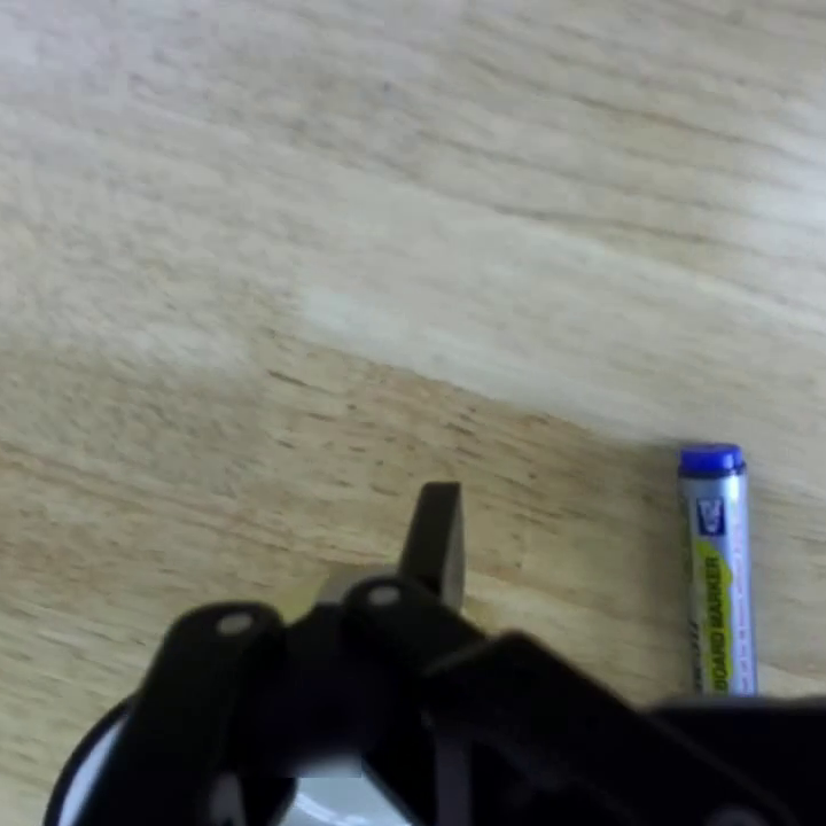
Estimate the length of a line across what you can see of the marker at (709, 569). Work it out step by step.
Real size: about 1.7 cm
Opposite edges: (688, 571), (749, 568)
Apparent size = sqrt((749 - 688)^2 + (571 - 568)^2) = 61 px
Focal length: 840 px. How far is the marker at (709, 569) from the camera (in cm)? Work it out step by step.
Depth = focal length * real size / apparent size = 840 * 1.7 / 61 = 23.4 cm
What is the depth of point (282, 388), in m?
0.248
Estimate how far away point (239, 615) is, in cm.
10.8
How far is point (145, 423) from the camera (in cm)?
25.1
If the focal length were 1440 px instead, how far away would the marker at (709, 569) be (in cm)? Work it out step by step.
Depth = focal length * real size / apparent size = 1440 * 1.7 / 61 = 40.1 cm
